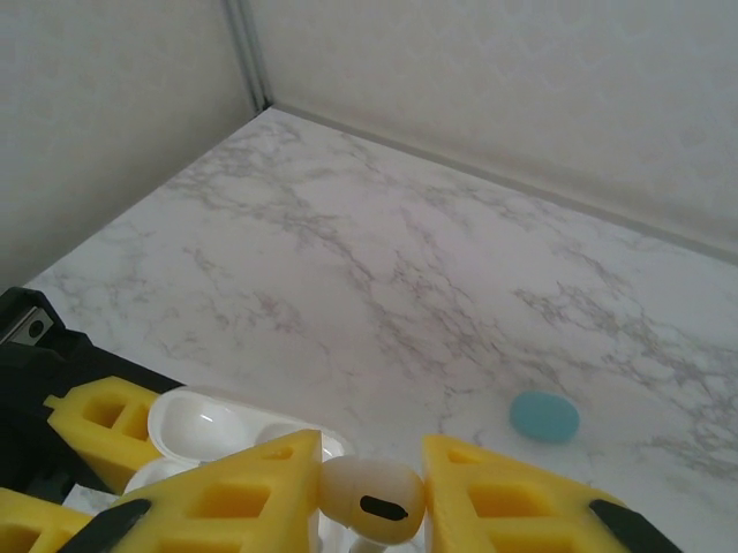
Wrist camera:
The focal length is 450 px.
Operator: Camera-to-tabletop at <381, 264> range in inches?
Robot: It's about 22.6 in away.
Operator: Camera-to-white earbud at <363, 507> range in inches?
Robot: It's about 3.6 in away.
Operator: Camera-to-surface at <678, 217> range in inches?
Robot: It's about 22.5 in away.
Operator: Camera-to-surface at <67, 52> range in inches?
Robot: It's about 23.1 in away.
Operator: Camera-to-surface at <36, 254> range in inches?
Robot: It's about 25.8 in away.
